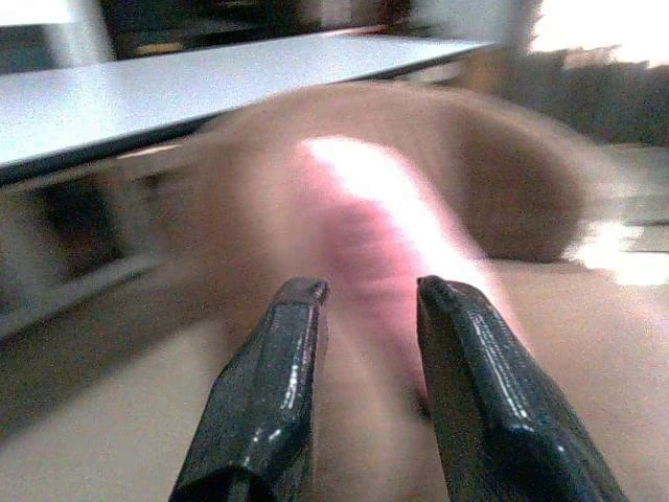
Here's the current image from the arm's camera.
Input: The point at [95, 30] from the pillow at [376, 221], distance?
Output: 41.6 inches.
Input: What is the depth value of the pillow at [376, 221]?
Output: 14.8 inches.
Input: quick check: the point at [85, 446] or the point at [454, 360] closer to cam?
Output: The point at [454, 360].
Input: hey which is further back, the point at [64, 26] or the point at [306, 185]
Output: The point at [64, 26].
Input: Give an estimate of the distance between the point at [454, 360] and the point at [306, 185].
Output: 16.0 inches.
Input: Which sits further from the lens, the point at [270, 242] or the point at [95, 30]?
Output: The point at [95, 30].
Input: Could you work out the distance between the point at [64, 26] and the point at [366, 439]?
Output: 44.9 inches.
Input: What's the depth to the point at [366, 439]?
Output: 16.0 inches.
